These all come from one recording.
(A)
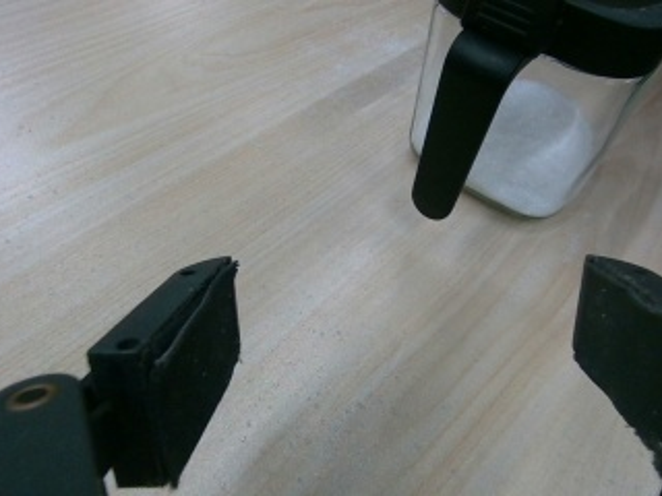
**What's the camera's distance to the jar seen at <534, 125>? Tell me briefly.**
Somewhere near 15 cm.

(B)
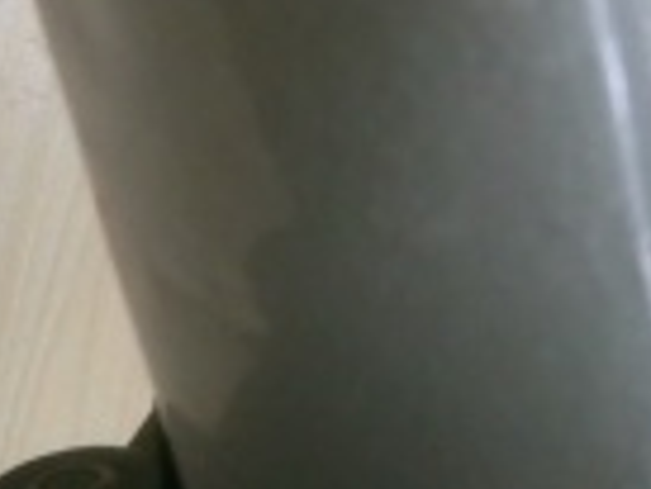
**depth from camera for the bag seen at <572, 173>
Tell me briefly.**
I'd estimate 6 cm.

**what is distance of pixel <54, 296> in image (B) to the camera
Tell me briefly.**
Maybe 30 cm.

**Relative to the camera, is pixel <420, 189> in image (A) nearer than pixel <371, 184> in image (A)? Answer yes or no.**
yes

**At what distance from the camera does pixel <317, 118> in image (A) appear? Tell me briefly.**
It's roughly 21 cm from the lens.

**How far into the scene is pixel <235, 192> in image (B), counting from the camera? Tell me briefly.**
6 cm, roughly.

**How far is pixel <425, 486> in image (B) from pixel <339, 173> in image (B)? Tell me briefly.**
roughly 2 cm

